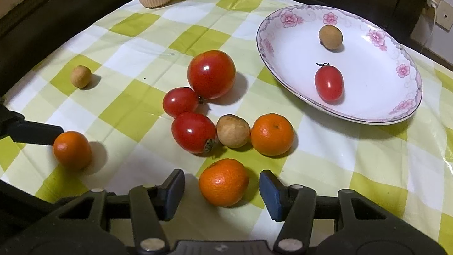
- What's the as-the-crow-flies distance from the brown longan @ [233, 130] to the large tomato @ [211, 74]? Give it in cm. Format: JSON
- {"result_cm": 5.2}
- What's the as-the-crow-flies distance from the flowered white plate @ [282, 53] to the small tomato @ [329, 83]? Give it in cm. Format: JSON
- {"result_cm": 6.7}
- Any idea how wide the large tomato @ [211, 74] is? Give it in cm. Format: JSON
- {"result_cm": 4.2}
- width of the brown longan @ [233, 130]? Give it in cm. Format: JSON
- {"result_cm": 2.6}
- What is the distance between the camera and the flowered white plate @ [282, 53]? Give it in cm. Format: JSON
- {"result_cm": 23.2}
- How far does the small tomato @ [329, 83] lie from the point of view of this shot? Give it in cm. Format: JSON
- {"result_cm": 18.5}
